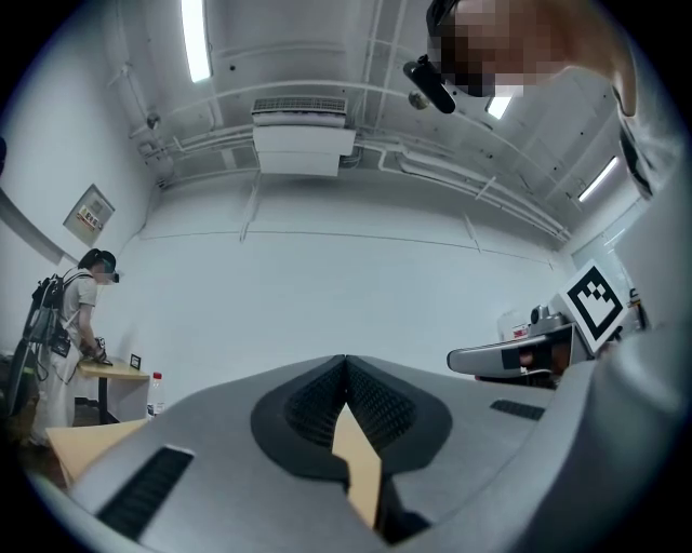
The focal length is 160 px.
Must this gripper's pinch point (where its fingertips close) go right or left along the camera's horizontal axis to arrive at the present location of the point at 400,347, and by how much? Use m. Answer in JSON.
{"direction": "right", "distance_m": 0.413}

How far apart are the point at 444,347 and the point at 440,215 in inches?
65.09

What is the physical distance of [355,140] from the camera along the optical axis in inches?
54.35

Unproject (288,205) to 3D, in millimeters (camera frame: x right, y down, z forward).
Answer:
(-634, -789, 1698)

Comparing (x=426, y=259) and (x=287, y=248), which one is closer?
(x=287, y=248)

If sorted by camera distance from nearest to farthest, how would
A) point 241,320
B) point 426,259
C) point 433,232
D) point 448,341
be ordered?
point 241,320 < point 448,341 < point 426,259 < point 433,232

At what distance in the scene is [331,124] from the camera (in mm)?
1244

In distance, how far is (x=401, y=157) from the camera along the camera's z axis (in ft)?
4.88

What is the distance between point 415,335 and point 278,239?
4.771 ft

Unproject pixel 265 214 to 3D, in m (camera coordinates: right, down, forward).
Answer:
(-0.860, -0.670, 1.613)

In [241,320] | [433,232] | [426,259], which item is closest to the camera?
[241,320]

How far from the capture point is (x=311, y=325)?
3.752 feet

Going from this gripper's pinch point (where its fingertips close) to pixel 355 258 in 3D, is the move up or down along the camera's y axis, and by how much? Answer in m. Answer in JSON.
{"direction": "up", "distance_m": 0.206}

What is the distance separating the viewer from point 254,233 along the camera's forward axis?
4.729 feet

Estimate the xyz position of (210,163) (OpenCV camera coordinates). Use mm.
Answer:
(-1873, -1571, 1620)

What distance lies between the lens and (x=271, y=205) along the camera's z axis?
1679 mm

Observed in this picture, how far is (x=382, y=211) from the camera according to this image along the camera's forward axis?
1.80 meters

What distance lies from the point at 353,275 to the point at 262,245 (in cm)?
87.1

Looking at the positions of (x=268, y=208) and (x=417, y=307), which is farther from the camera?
(x=268, y=208)

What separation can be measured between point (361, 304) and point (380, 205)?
4.092ft

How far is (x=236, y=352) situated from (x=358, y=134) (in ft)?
7.71

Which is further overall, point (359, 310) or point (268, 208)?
point (268, 208)

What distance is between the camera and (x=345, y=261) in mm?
1414

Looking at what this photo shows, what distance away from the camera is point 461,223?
1.93m

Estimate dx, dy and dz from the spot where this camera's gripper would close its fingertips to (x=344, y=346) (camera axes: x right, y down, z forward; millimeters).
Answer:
(-10, 448, 995)

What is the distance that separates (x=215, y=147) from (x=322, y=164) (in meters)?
1.42

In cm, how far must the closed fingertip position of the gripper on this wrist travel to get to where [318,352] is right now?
108.6
